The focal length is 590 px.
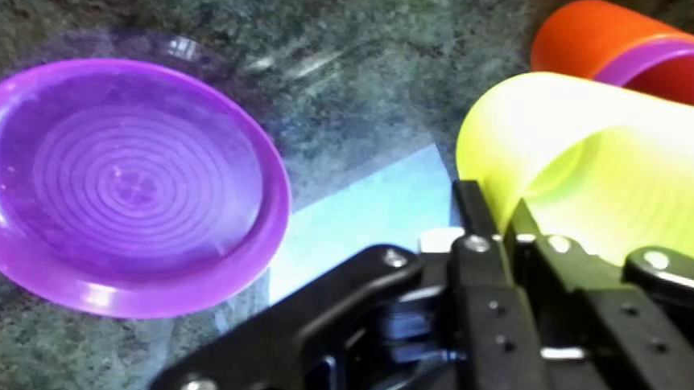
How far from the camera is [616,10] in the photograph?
0.29m

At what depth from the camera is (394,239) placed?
0.41m

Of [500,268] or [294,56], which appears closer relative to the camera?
[500,268]

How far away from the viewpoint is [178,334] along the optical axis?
447mm

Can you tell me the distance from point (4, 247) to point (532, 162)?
0.33 m

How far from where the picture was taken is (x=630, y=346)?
0.288 feet

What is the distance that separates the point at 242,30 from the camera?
31.3 cm

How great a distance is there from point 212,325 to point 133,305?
0.219 ft

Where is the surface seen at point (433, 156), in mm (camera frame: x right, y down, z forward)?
(55, -25, 373)

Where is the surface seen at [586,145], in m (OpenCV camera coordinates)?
(0.091, -0.019, 0.219)

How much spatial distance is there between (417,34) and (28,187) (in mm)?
243

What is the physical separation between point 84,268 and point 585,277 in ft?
1.16

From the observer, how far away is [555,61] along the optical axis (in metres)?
0.29

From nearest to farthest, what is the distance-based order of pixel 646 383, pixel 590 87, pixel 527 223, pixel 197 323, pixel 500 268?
pixel 646 383 < pixel 500 268 < pixel 527 223 < pixel 590 87 < pixel 197 323

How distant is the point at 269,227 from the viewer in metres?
0.38

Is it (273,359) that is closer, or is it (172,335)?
(273,359)

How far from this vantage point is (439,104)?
351 mm

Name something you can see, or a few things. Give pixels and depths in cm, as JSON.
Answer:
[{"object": "lime cup", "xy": [627, 178], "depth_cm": 19.8}]
